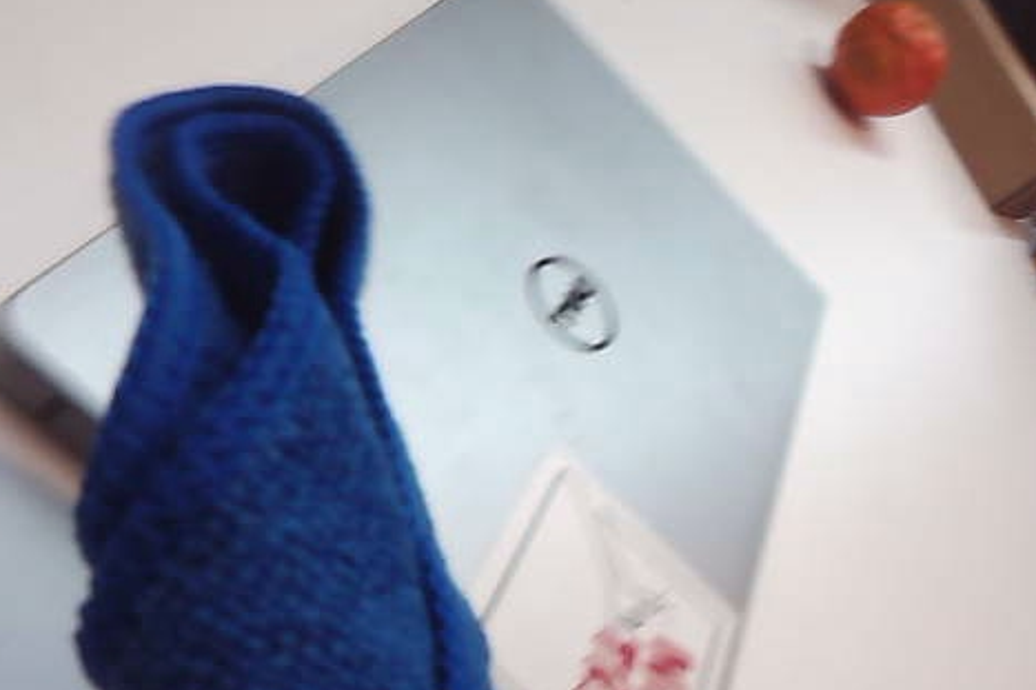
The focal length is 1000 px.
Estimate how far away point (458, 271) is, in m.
0.340
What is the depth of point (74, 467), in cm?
24.6
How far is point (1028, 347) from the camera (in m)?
0.745
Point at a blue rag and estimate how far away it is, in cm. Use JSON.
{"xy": [282, 640], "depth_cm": 9.6}
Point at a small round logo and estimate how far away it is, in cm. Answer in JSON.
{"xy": [569, 300], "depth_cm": 37.4}
